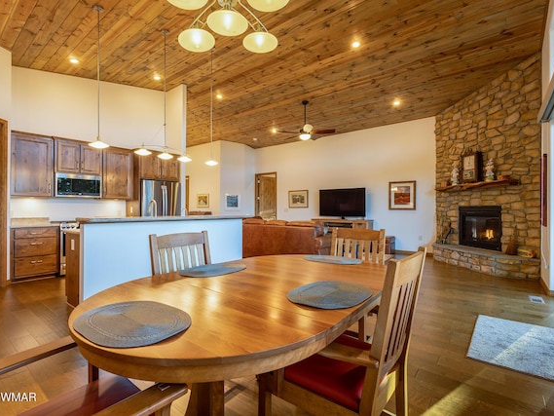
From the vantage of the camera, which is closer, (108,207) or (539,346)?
(539,346)

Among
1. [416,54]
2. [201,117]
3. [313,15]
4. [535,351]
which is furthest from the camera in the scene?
[201,117]

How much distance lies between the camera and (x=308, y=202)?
362 inches

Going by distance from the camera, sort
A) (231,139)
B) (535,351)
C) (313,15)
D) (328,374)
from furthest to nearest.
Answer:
1. (231,139)
2. (313,15)
3. (535,351)
4. (328,374)

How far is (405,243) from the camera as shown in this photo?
7.45m

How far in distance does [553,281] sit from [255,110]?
6.06 metres

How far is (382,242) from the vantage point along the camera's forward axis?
91.2 inches

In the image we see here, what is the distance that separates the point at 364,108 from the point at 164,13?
181 inches

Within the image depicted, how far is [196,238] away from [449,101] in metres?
6.27

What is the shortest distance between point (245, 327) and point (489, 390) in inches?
74.4

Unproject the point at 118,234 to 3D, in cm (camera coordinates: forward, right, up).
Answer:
(297, -164, -27)

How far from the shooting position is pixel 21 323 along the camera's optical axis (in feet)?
8.98

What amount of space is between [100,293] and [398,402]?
4.79 feet

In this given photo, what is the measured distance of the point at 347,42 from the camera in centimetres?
419

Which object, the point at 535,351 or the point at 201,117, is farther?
the point at 201,117

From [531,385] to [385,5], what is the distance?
3818 millimetres

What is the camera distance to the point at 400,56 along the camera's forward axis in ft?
14.8

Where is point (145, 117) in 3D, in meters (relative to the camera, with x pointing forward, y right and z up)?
(5.79, -2.65, 1.82)

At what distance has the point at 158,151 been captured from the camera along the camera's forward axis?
5820 mm

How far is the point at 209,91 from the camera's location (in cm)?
601

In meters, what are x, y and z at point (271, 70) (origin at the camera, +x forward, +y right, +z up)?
(5.10, -0.11, 2.40)

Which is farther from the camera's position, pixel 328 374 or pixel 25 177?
pixel 25 177

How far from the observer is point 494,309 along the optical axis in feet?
10.9
